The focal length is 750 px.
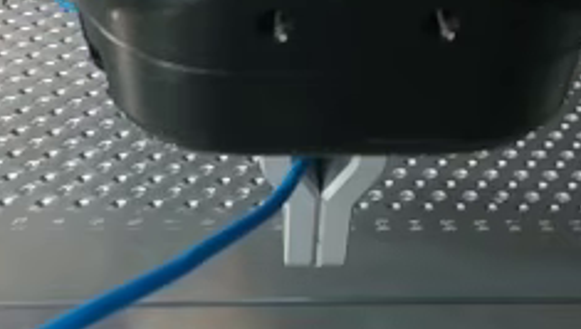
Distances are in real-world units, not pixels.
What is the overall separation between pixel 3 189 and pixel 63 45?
0.14 m

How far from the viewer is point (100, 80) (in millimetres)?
493

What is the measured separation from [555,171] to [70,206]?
0.30m

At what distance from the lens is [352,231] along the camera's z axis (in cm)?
42.2

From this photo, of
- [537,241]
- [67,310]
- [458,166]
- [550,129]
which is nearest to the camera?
[67,310]

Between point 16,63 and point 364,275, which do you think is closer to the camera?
point 364,275

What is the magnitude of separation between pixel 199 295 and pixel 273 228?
0.208 ft

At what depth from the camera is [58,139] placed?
1.454 feet

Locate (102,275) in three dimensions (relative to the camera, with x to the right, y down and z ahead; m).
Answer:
(-0.094, 0.056, 0.371)

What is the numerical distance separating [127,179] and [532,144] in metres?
0.27

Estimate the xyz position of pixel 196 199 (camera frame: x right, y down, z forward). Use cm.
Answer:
(-5.3, 2.0, 42.3)

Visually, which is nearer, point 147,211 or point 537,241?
point 147,211

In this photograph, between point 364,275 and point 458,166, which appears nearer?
point 364,275

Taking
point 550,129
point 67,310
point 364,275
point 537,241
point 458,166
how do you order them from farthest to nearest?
point 550,129
point 458,166
point 537,241
point 364,275
point 67,310

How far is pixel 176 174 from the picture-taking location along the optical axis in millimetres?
436

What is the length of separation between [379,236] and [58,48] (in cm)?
25.7

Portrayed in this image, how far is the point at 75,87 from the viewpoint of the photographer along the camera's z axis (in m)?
0.48

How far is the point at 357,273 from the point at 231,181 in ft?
0.31

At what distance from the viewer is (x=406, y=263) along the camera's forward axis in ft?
1.34

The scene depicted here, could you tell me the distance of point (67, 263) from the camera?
0.37 metres

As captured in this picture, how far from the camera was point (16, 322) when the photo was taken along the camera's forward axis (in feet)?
1.12

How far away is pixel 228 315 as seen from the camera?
36.4 centimetres

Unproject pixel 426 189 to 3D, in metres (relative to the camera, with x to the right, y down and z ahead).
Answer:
(0.082, 0.015, 0.459)
